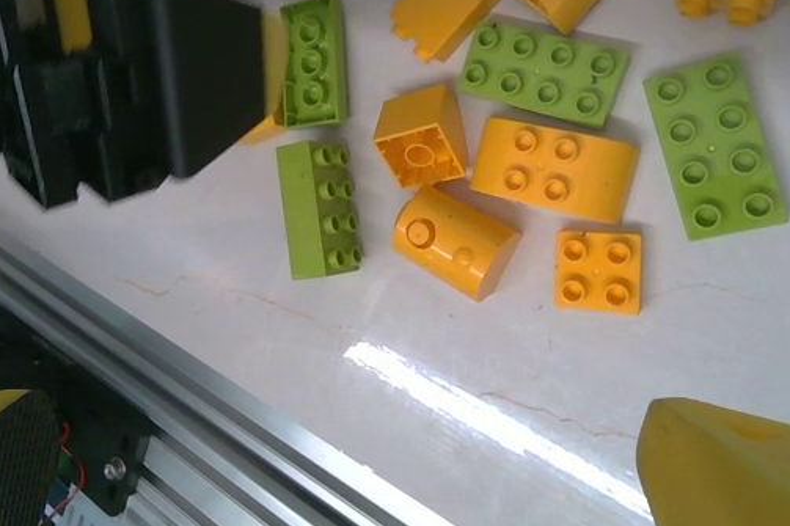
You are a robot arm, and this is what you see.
Operator: Looking through the wrist camera, on which side of the gripper would you not find the green lego seen at (721, 170): right or left? Format: JSON
Robot: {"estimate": "left"}
Operator: If a box is put right beside the green lego seen at (721, 170) on its left-hand side in the picture, is it horizontally closer to the orange block seen at (449, 237) than the green lego seen at (721, 170) is? Format: JSON
Robot: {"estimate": "yes"}
Operator: If I draw an arrow from the orange block seen at (449, 237) to the gripper, does it point left or right? Format: JSON
Robot: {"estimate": "left"}
